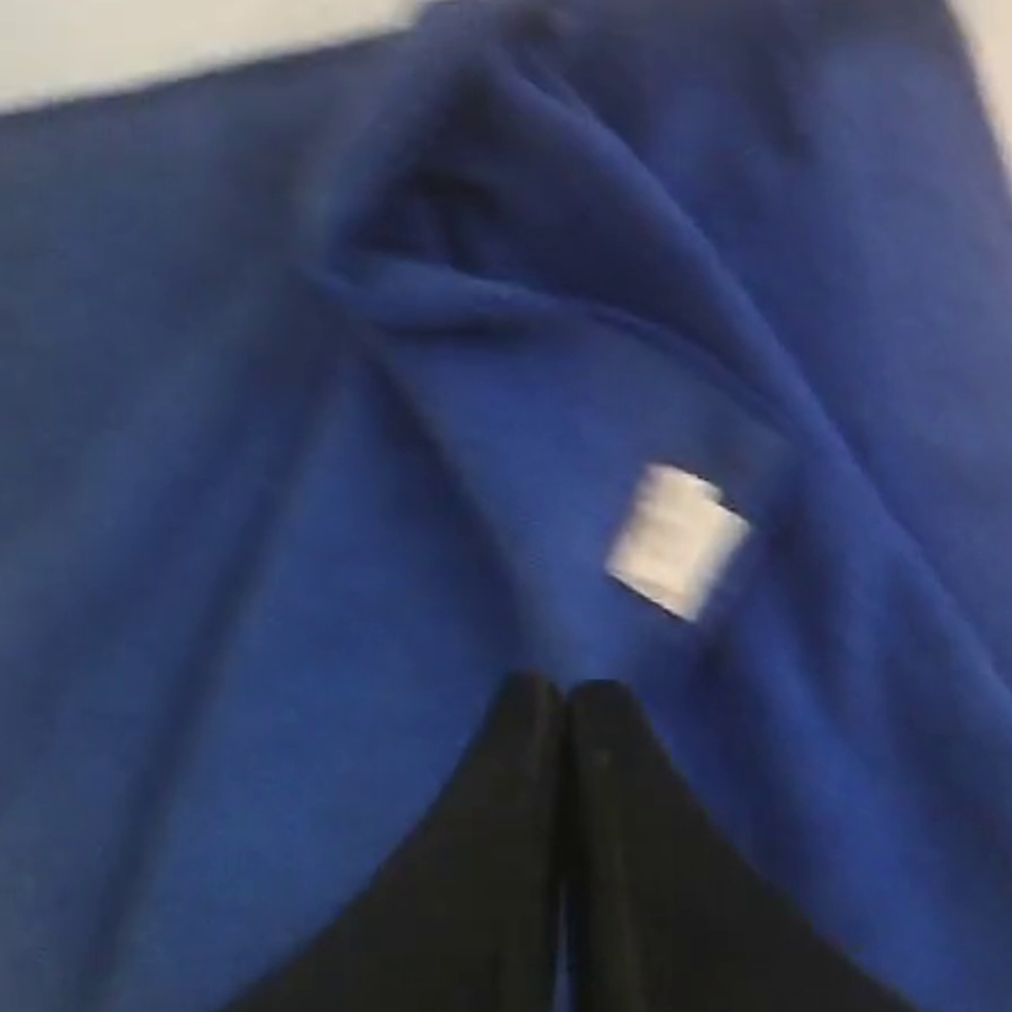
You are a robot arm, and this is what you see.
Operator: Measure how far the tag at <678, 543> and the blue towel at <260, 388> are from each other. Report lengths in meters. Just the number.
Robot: 0.101
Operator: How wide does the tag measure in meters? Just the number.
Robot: 0.022
